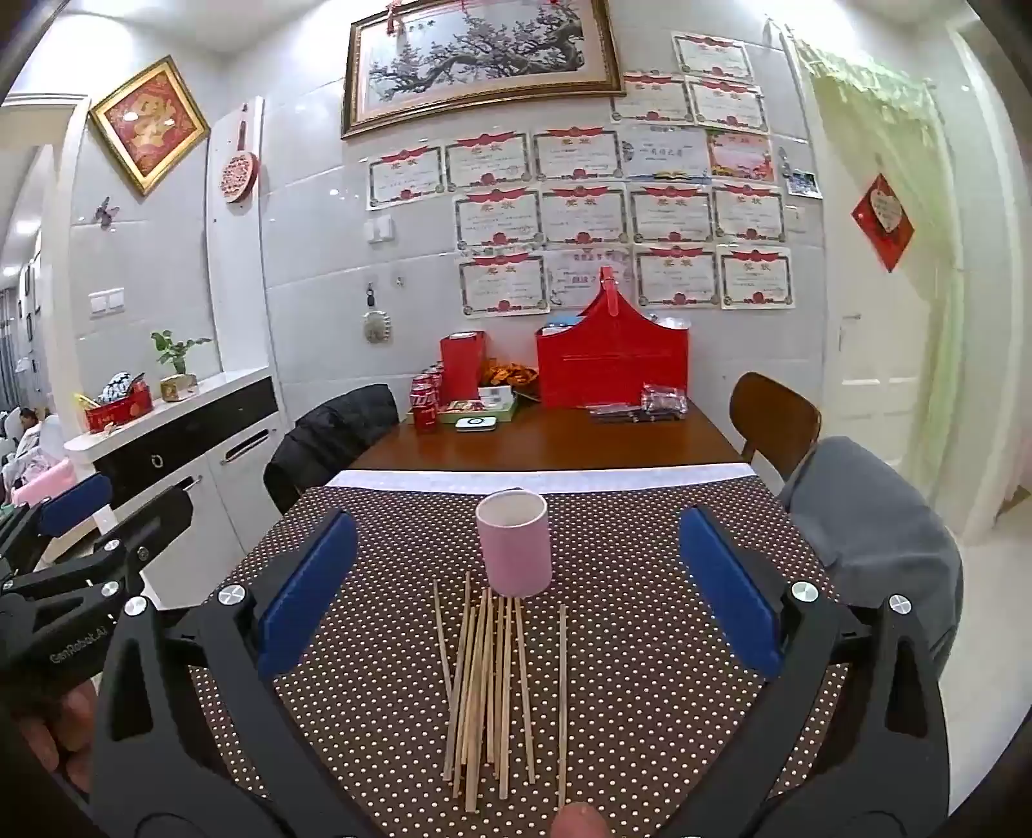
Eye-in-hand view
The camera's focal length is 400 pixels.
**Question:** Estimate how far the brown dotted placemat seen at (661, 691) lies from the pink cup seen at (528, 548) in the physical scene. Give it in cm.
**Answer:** Roughly 21.0 centimetres.

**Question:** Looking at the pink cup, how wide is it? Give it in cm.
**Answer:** 7.5 centimetres or so.

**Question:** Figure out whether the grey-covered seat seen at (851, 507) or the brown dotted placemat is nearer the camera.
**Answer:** I'd say the brown dotted placemat.

